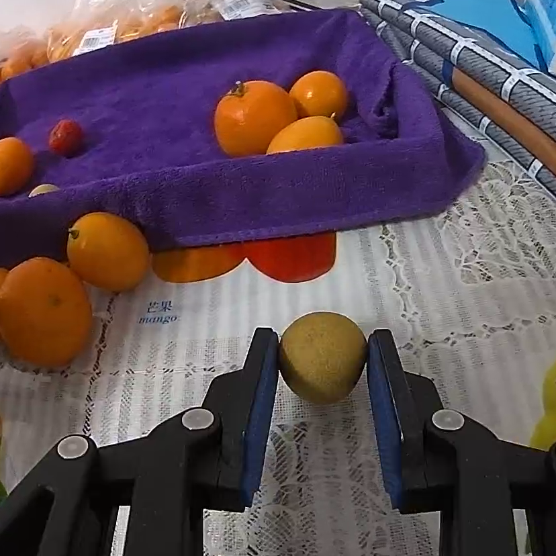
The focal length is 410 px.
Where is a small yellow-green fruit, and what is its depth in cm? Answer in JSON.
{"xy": [323, 356], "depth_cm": 10.8}
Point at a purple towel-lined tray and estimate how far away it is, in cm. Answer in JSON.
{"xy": [207, 196], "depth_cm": 16.1}
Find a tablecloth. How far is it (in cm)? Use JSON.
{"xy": [483, 263], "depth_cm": 16.3}
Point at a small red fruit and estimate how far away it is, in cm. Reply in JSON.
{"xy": [67, 134], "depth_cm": 22.1}
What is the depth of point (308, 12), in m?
0.297
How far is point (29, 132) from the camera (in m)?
0.265
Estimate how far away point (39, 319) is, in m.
0.118
